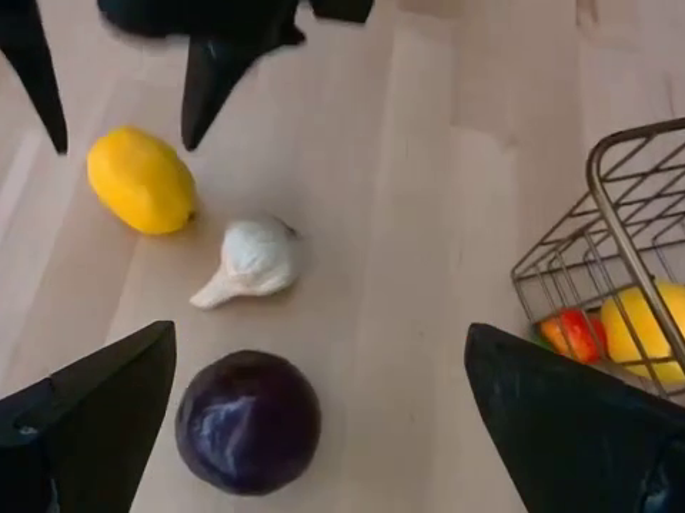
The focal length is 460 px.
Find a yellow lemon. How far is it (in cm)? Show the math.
Location: (141, 180)
Opposite edges: (100, 138), (185, 223)
Size in pixels = √((185 - 100)² + (223 - 138)²) = 120 px
Physical size ≈ 6.6 cm
Distance = focal length × physical size / size in pixels = 460 × 6.6 / 120 = 25.3 cm
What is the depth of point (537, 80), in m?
0.335
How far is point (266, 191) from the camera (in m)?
0.297
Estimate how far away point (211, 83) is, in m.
0.202
